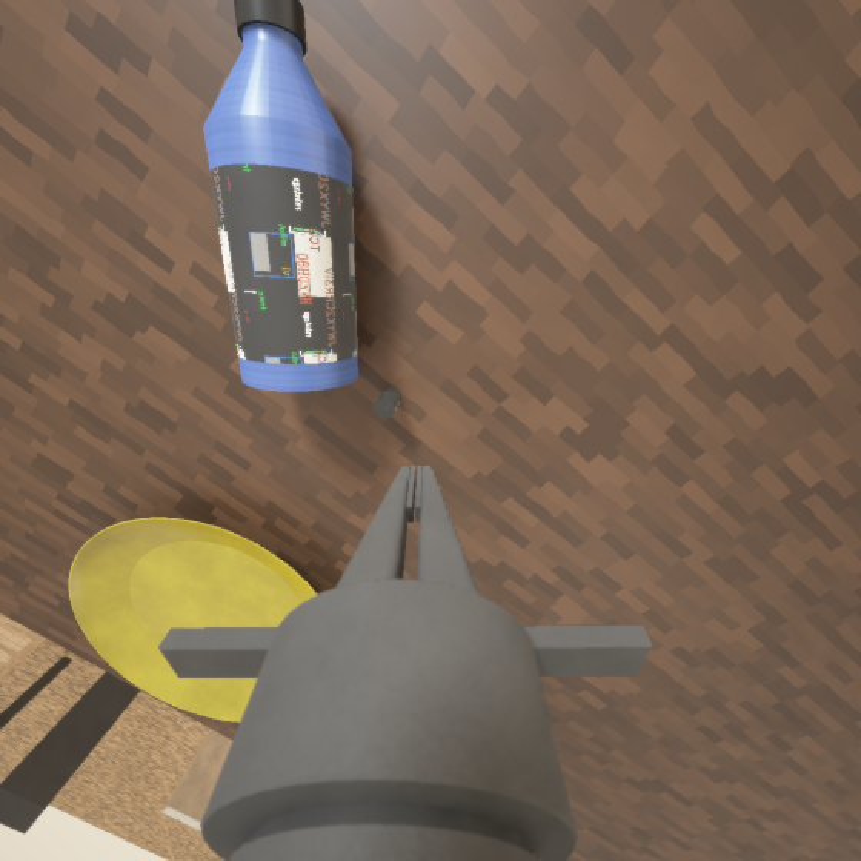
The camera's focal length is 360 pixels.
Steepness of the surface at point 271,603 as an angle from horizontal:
0 degrees
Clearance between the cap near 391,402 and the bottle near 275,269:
19mm
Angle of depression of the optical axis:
68 degrees
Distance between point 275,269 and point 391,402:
99mm
